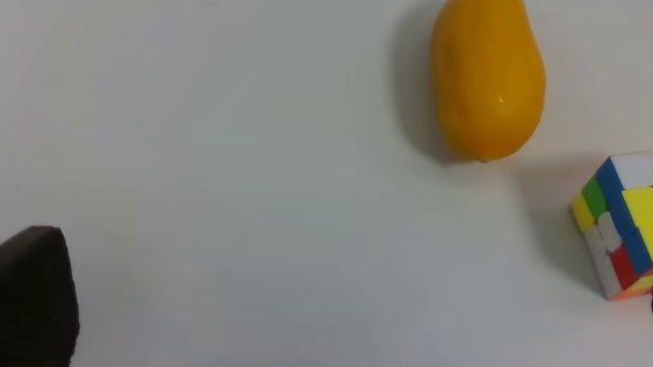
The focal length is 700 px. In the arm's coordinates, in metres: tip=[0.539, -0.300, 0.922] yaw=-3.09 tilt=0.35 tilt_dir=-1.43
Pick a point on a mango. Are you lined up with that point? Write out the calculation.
Mango: at (488, 69)
Going straight down, the gripper lands at: (361, 160)
Offset right in the picture: about 0.047 m
Offset up in the picture: about 0.038 m
Picture right, in the arm's axes = (cos(yaw), sin(yaw)) = (cos(-3.09), sin(-3.09)) = (-0.999, -0.052)
Picture up, in the arm's axes = (-sin(yaw), cos(yaw)) = (0.052, -0.999)
Move = offset right * picture right + offset up * picture up = 0.047 * (-0.999, -0.052) + 0.038 * (0.052, -0.999) = (-0.045, -0.040) m
New position = tip + move = (0.539, -0.300) + (-0.045, -0.040) = (0.494, -0.340) m
Distance to move = sqrt((-0.045)^2 + (-0.040)^2) = 0.060 m
Lined up (within 0.02 m)? 0.060 >= 0.02, so no
